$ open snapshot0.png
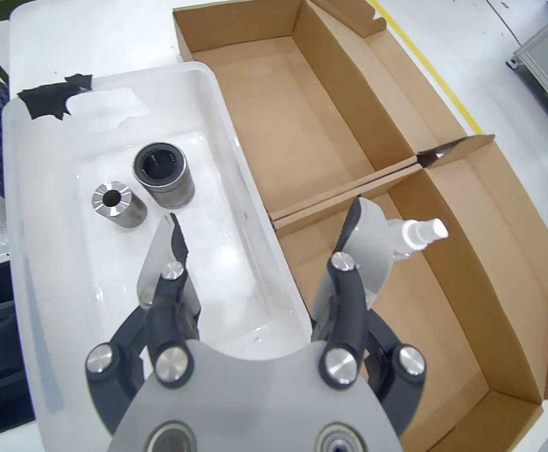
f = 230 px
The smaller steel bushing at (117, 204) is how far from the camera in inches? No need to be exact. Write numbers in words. Nine inches.
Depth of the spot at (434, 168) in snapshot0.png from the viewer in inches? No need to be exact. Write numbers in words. Eleven inches.
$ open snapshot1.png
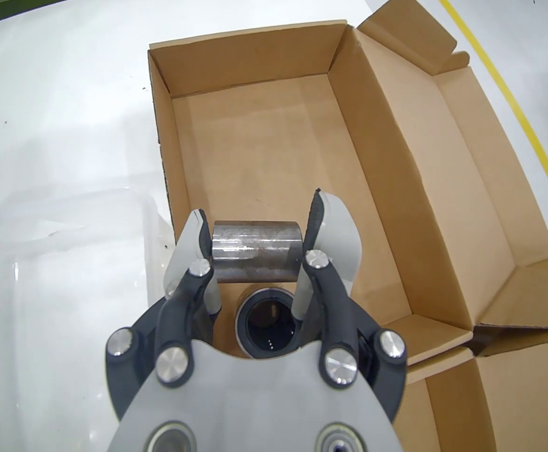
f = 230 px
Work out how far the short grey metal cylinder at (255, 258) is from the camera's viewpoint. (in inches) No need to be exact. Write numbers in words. Four inches.
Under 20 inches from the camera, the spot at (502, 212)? Yes.
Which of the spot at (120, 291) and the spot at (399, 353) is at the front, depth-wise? The spot at (399, 353).
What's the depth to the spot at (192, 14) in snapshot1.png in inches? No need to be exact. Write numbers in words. Eleven inches.
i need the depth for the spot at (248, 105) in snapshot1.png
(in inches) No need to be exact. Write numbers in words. Ten inches.
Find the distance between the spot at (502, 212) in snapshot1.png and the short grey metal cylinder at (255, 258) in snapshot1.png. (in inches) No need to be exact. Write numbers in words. Fourteen inches.
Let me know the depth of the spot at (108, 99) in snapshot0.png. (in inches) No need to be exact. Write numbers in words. Eight inches.
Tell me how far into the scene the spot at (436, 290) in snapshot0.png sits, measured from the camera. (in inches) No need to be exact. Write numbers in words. Twelve inches.
